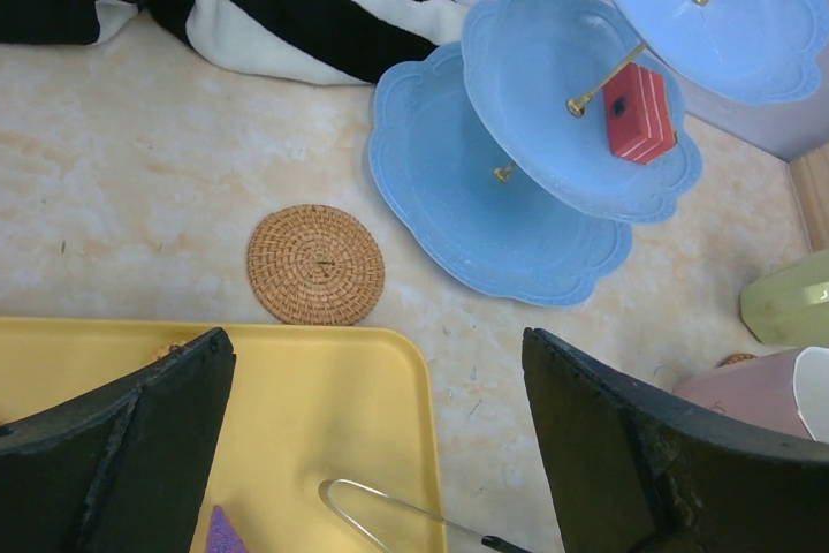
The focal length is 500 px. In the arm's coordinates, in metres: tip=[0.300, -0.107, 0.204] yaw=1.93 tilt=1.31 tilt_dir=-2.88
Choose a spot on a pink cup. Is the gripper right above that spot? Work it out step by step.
Pink cup: pixel (786, 392)
Where the gripper would land: (275, 424)
Error right in the image ~ 0.314 m
Error up in the image ~ 0.021 m
Image right, in the arm's axes = (cos(yaw), sin(yaw)) = (cos(1.93), sin(1.93)) = (-0.352, 0.936)
Image up, in the arm's axes = (-sin(yaw), cos(yaw)) = (-0.936, -0.352)
Move = error right * image right + error up * image up = 0.314 * (-0.352, 0.936) + 0.021 * (-0.936, -0.352) = (-0.130, 0.287) m
Target = tip + move = (0.300, -0.107) + (-0.130, 0.287) = (0.170, 0.180) m
Distance to move = sqrt((-0.130)**2 + 0.287**2) = 0.315 m
Lined up (within 0.02 m)? 0.315 >= 0.02, so no
